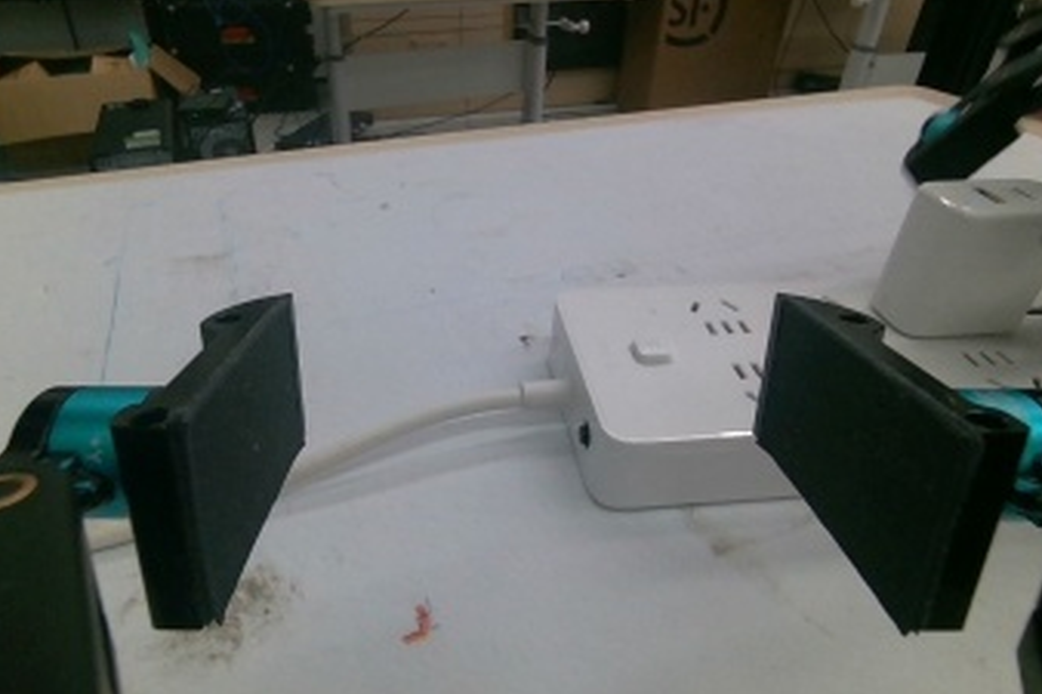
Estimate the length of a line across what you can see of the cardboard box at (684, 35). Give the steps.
Real span: about 59.3 cm
Endpoints: (627, 35), (781, 35)
Span in pixels = 781 - 627 = 154 px
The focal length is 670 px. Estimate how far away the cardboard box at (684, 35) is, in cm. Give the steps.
Distance from the camera = focal length * real span / span in pixels = 670 * 59.3 / 154 = 258.0 cm
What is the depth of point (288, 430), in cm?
9.7
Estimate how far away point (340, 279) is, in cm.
33.1
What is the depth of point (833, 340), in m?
0.091
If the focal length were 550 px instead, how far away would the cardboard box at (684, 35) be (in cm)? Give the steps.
Distance from the camera = focal length * real span / span in pixels = 550 * 59.3 / 154 = 211.8 cm
